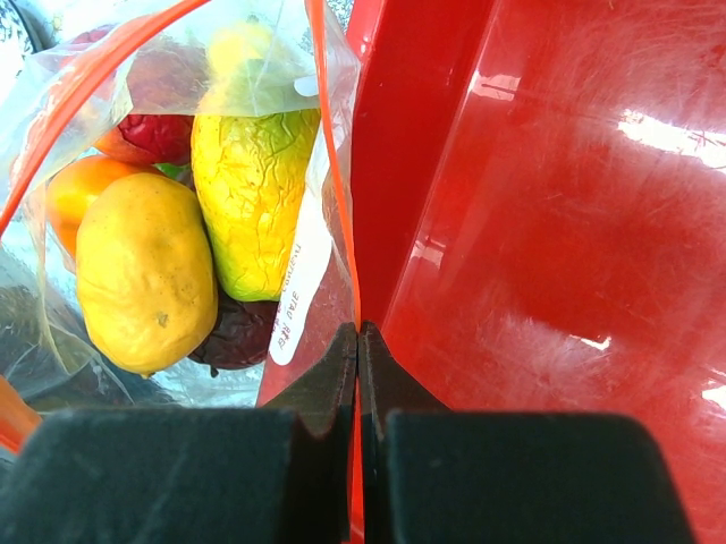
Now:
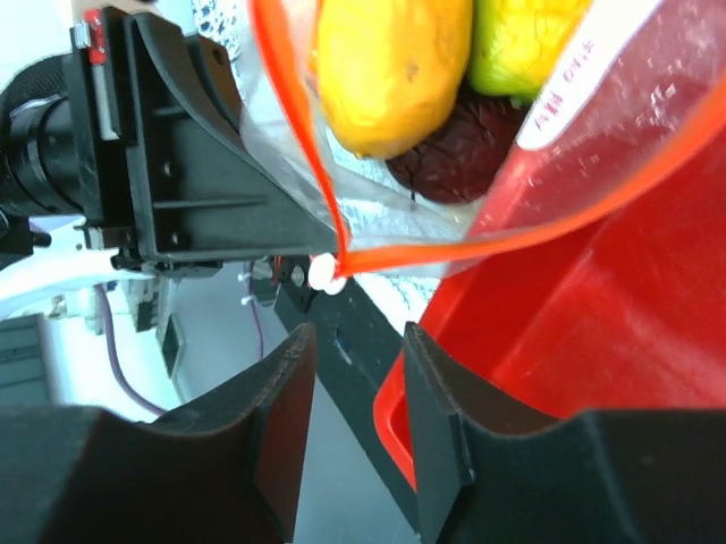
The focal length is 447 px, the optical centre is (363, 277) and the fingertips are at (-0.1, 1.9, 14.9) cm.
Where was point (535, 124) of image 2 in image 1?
[279, 344]
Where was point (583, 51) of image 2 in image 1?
[294, 299]
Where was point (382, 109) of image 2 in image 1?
[146, 351]
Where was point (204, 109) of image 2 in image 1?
out of view
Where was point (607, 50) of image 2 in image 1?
[306, 300]
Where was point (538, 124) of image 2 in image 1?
[280, 345]
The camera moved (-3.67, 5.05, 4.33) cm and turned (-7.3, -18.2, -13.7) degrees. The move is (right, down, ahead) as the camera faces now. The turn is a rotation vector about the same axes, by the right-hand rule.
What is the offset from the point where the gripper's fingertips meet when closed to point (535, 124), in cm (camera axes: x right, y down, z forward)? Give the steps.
In image 1: (279, 344)
Lens distortion: small
Corrected for the turn = (279, 344) rotated by (7.3, 18.2, 13.7) degrees = (415, 282)
Disparity in y = 282 − 124 = 158 px
Pixels from centre = 282 − 277 = 5 px
Depth = (focal length × move down − pixels from centre × move ahead) / disparity = (447 × 5.05 − 5 × 4.33) / 158 = (2257.35 − 21.65) / 158 = 2235.7 / 158 = 14.1 cm
Right of the camera = (x − centre x) × depth / focal length = (535 − 363) × 14.1 / 447 = 5.4 cm
Down from the camera = (y − centre y) × depth / focal length = (124 − 277) × 14.1 / 447 = -4.8 cm
Offset = (right, down, depth) − fingertips = (5.4, -4.8, 14.1) − (-0.1, 1.9, 14.9) = (5.5, -6.7, -0.8) cm
Is that point where the fingertips would close? no
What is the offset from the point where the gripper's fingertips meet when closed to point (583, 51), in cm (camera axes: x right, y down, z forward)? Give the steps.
In image 1: (294, 299)
Lens distortion: small
Corrected for the turn = (294, 299) rotated by (7.3, 18.2, 13.7) degrees = (440, 242)
Disparity in y = 242 − 51 = 191 px
Pixels from centre = 242 − 277 = -35 px
Depth = (focal length × move down − pixels from centre × move ahead) / disparity = (447 × 5.05 − (-35) × 4.33) / 191 = (2257.35 − (-151.55)) / 191 = 2408.9 / 191 = 12.6 cm
Right of the camera ≈ 6.3 cm
Down from the camera ≈ -6.5 cm
Offset = (right, down, depth) − fingertips = (6.3, -6.5, 12.6) − (-0.1, 1.9, 14.9) = (6.4, -8.4, -2.3) cm
Is that point where the fingertips would close? no
